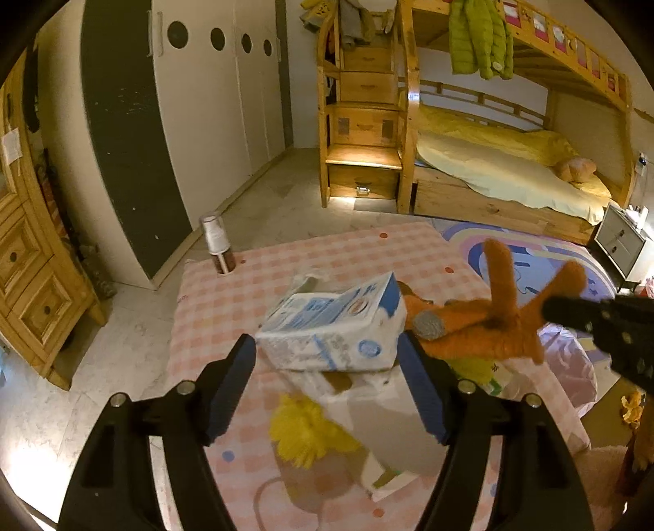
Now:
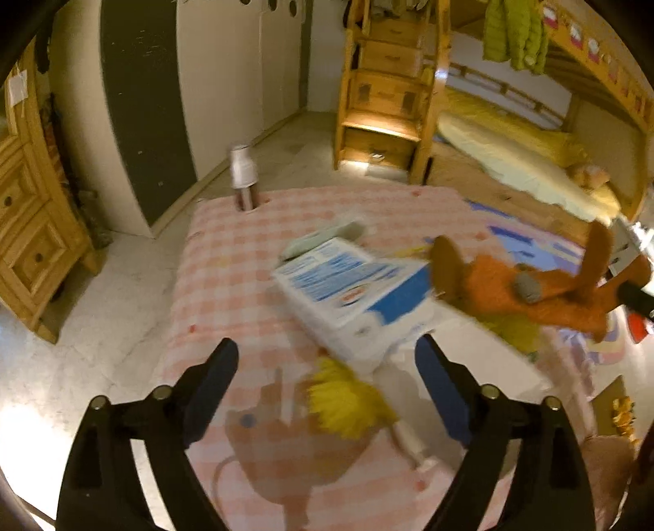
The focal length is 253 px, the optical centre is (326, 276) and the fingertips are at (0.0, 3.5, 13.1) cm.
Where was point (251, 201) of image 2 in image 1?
[226, 265]
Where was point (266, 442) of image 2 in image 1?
[243, 472]
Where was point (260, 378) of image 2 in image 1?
[239, 421]
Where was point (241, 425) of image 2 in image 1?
[223, 459]
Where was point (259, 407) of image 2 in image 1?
[238, 444]
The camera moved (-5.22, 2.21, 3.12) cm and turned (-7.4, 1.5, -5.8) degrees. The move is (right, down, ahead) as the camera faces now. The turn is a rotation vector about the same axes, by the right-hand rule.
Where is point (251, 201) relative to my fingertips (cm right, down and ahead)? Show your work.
Match in image 1: (226, 265)
Lens distortion: small
Without the rotation = (226, 265) rotated by (7.4, -1.5, 5.8) degrees = (220, 221)
Disparity in x = 220 - 251 = -31 px
Pixels from centre = 220 - 326 = -106 px
Depth = (focal length · move right - pixels from centre · move ahead) / disparity = (253 · (-5.22) - (-106) · 3.12) / (-31) = (-1320.66 - (-330.72)) / (-31) = -989.94 / (-31) = 31.9 cm
Right of the camera ≈ -10.1 cm
Down from the camera ≈ -10.1 cm
From the fingertips = (right, down, depth) - fingertips = (-10.1, -10.1, 31.9) - (0.0, 3.5, 13.1) = (-10.1, -13.6, 18.8) cm
Between the fingers? no
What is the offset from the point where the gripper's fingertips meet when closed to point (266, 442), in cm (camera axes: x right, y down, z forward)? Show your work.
Match in image 1: (243, 472)
Lens distortion: too large to triangulate
Depth by eye ≈ 15.4 cm
Right of the camera ≈ -4.4 cm
Down from the camera ≈ 12.3 cm
From the fingertips = (right, down, depth) - fingertips = (-4.4, 12.3, 15.4) - (0.0, 3.5, 13.1) = (-4.4, 8.8, 2.3) cm
Between the fingers? no
